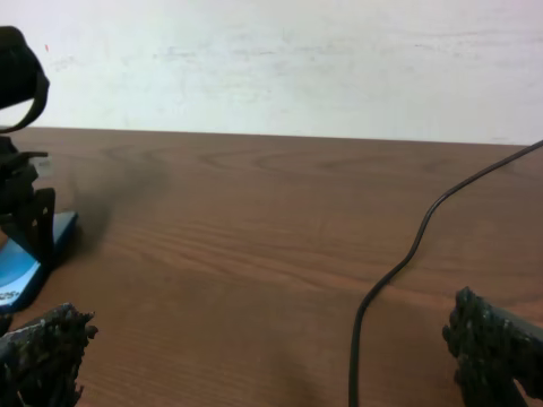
Judging from the image, how far is the surface at (77, 329) from the surface at (412, 123)?
about 22.4 inches

Please determine whether the surface at (368, 44) is closer to the camera than the surface at (77, 329).
no

Does the surface at (489, 230) or the surface at (167, 81) sit farther from the camera?
the surface at (167, 81)

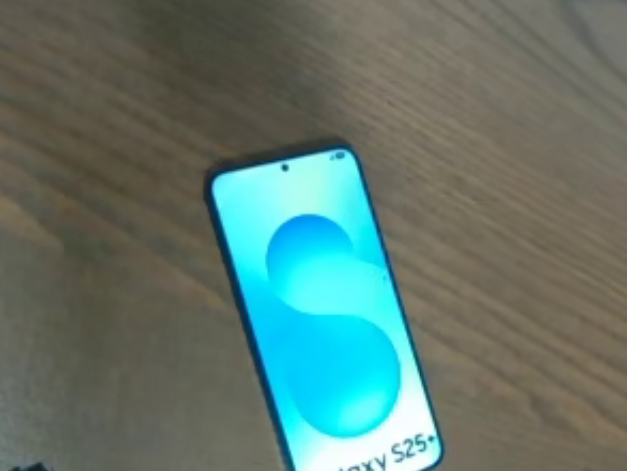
Judging from the image, how far is the surface at (362, 320) from the surface at (486, 337)?
about 3.0 inches

